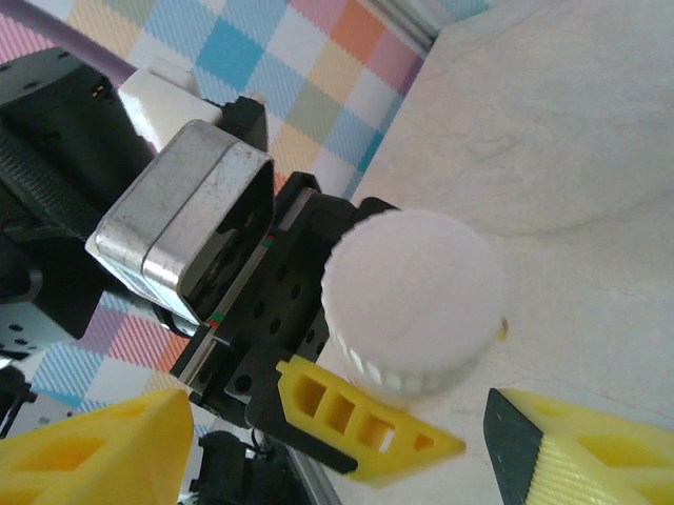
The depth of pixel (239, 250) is 0.13 metres.
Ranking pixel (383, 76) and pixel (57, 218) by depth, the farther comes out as pixel (383, 76).
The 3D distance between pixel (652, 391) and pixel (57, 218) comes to 0.36 metres.
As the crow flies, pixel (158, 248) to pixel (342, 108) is 0.76 metres.
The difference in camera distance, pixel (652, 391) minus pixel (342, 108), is -0.51 metres.
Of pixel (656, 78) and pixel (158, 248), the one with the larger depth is pixel (656, 78).
